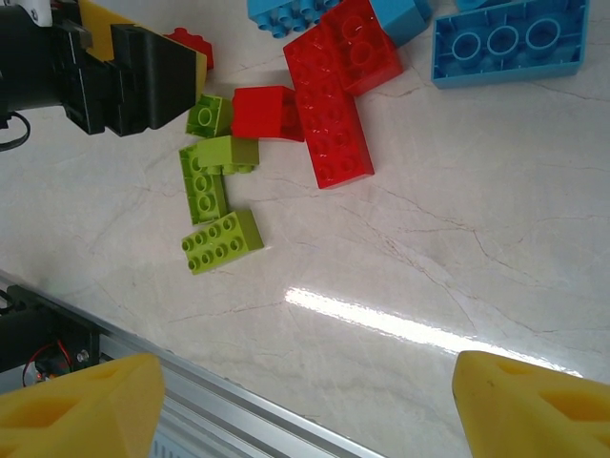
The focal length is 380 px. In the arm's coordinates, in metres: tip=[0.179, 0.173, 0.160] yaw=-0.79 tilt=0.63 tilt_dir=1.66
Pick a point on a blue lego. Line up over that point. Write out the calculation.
Blue lego: pixel (535, 38)
Where the gripper would land: (430, 272)
Error right in the image ≈ 0.050 m
Error up in the image ≈ 0.118 m
Image right, in the arm's axes = (cos(yaw), sin(yaw)) = (cos(-0.79), sin(-0.79)) = (0.704, -0.710)
Image up, in the arm's axes = (-sin(yaw), cos(yaw)) = (0.710, 0.704)
Move = error right · image right + error up · image up = 0.050 · (0.704, -0.710) + 0.118 · (0.710, 0.704) = (0.119, 0.048) m
Goal = tip + move = (0.179, 0.173) + (0.119, 0.048) = (0.298, 0.221) m
Distance to move = √(0.119² + 0.048²) = 0.128 m
Lined up before the move (within 0.02 m)? 0.128 ≥ 0.02, so no
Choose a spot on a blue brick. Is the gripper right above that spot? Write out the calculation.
Blue brick: pixel (403, 18)
Where the gripper would land: (430, 272)
Error right in the image ≈ -0.008 m
Error up in the image ≈ 0.138 m
Image right, in the arm's axes = (cos(yaw), sin(yaw)) = (cos(-0.79), sin(-0.79)) = (0.704, -0.710)
Image up, in the arm's axes = (-sin(yaw), cos(yaw)) = (0.710, 0.704)
Move = error right · image right + error up · image up = -0.008 · (0.704, -0.710) + 0.138 · (0.710, 0.704) = (0.092, 0.103) m
Goal = tip + move = (0.179, 0.173) + (0.092, 0.103) = (0.271, 0.276) m
Distance to move = √(0.092² + 0.103²) = 0.138 m
Lined up (within 0.02 m)? 0.138 ≥ 0.02, so no
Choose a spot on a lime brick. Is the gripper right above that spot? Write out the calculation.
Lime brick: pixel (232, 236)
Where the gripper would land: (430, 272)
Error right in the image ≈ -0.137 m
Error up in the image ≈ 0.019 m
Image right, in the arm's axes = (cos(yaw), sin(yaw)) = (cos(-0.79), sin(-0.79)) = (0.704, -0.710)
Image up, in the arm's axes = (-sin(yaw), cos(yaw)) = (0.710, 0.704)
Move = error right · image right + error up · image up = -0.137 · (0.704, -0.710) + 0.019 · (0.710, 0.704) = (-0.083, 0.111) m
Goal = tip + move = (0.179, 0.173) + (-0.083, 0.111) = (0.096, 0.284) m
Distance to move = √((-0.083)² + 0.111²) = 0.139 m
Lined up (within 0.02 m)? 0.139 ≥ 0.02, so no
